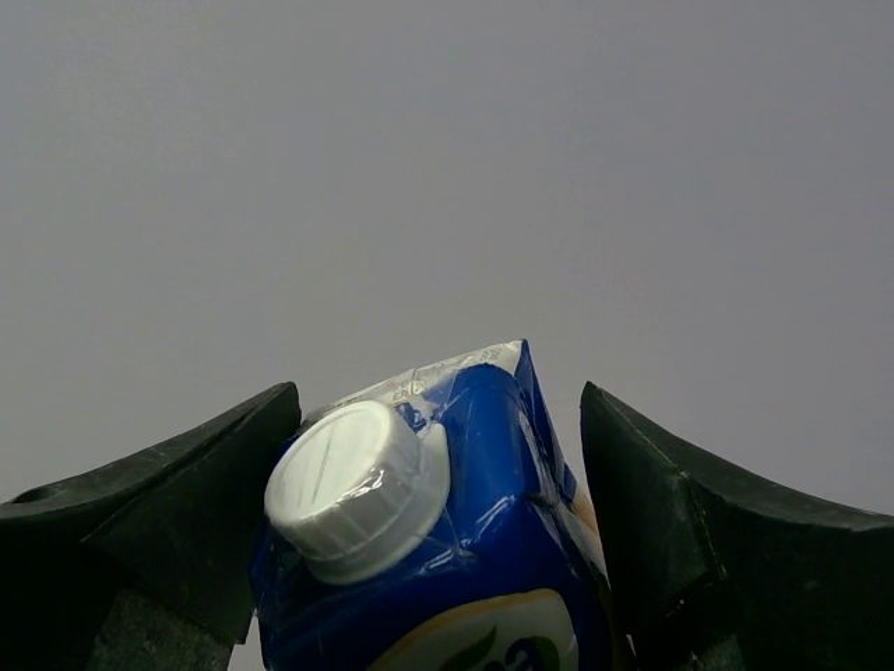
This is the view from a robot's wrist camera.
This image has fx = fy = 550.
Query: How far does the cap lie from the point of view of this shot in millimetres?
Result: Roughly 89 millimeters.
Query: What gripper opening do I need for the cap in millimetres?
Result: Roughly 35 millimeters.
